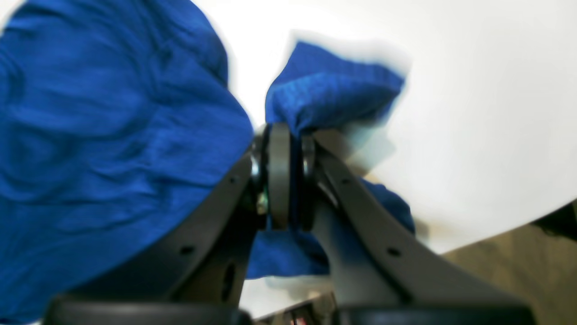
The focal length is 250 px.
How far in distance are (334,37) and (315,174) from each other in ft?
0.550

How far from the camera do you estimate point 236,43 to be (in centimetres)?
22.5

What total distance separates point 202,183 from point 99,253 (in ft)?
0.401

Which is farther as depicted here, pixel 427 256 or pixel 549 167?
pixel 549 167

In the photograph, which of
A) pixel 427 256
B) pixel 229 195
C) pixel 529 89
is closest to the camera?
pixel 427 256

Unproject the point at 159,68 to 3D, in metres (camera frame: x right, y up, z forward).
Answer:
(-0.119, 0.087, 0.226)

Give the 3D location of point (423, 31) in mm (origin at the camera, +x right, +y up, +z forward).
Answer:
(110, 108, 203)

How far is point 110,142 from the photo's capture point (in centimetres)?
22.5

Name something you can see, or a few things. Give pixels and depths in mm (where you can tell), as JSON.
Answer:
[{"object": "t-shirt", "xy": [333, 90]}, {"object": "table", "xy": [473, 90], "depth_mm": 200}]

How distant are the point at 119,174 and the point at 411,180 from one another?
10.15 inches

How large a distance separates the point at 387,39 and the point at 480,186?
144mm

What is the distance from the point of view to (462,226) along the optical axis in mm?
206

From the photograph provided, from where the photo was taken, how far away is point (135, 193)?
0.220 metres

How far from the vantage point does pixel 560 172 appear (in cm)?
19.4

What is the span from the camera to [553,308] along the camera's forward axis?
728 millimetres

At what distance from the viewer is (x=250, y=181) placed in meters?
0.088

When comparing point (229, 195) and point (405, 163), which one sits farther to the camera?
point (405, 163)

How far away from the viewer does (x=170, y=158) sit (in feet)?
0.701
